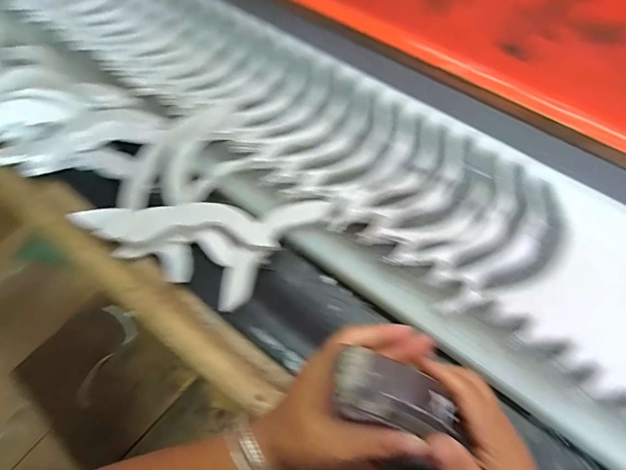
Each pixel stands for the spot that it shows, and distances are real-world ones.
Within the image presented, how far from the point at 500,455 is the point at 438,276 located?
22.9 cm

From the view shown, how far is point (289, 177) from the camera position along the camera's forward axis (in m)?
0.559

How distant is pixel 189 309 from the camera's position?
19.64 inches

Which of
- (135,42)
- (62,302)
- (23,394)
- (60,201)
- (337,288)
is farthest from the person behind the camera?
(62,302)

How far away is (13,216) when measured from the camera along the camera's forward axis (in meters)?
1.684

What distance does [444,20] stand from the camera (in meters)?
0.524

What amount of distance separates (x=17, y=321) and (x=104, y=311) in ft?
1.202

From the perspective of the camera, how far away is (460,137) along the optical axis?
22.52 inches

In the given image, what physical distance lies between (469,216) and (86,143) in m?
0.552

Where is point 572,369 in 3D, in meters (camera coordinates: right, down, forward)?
(0.271, 0.141, 0.415)

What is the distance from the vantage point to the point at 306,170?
1.856 ft

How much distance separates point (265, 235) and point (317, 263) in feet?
0.260

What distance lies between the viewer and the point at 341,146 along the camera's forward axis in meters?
0.580

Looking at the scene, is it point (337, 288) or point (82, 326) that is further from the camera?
point (82, 326)

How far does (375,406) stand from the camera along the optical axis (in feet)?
0.871

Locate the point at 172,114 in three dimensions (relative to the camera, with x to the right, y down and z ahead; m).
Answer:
(-0.212, -0.182, 0.624)

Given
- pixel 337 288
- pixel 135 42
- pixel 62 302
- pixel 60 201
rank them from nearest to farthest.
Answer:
pixel 337 288
pixel 60 201
pixel 135 42
pixel 62 302

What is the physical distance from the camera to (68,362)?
4.459ft

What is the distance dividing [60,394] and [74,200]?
3.404ft

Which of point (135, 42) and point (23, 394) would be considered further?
point (23, 394)

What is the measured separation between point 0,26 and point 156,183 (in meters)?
0.446

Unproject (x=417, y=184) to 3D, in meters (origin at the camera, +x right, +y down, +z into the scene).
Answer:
(0.140, -0.066, 0.541)

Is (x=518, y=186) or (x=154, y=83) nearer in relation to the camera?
(x=518, y=186)
